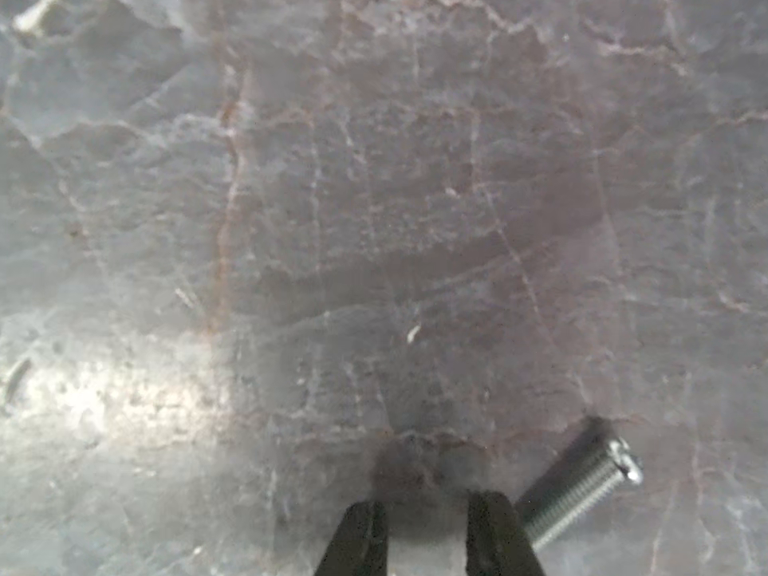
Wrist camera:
Q: Do I correct left or right to get aligned with the screw @ x=596, y=463? Tell me briefly.
A: Right!
Q: Depth of the screw @ x=596, y=463 from the viewer? Use centimetres. Answer in a sentence.
A: It's 10 centimetres away.
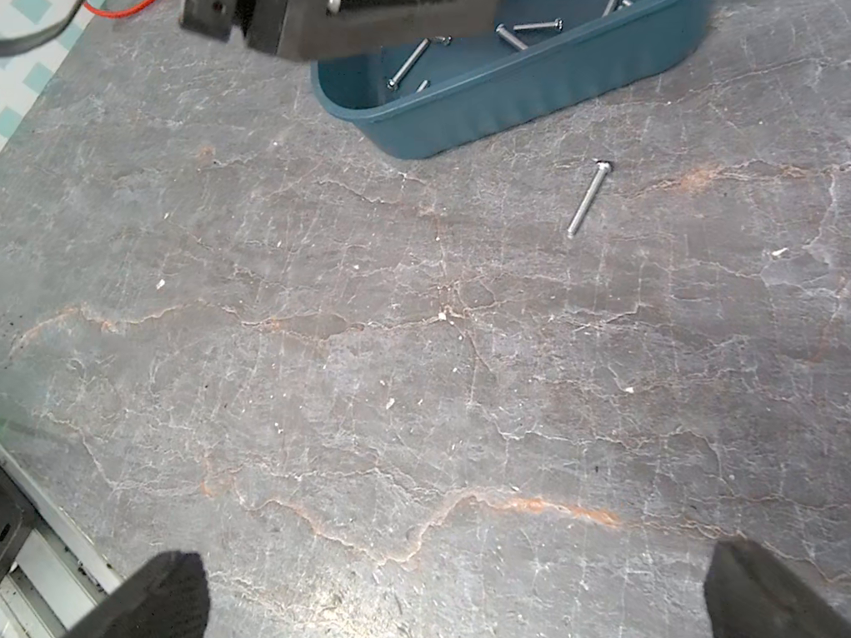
Q: Do I correct left or right to get aligned with the screw @ x=603, y=167? Tell me briefly.
A: Right!
Q: Depth of the screw @ x=603, y=167 from the viewer? Use centimetres. Answer in a sentence.
A: It's 32 centimetres away.
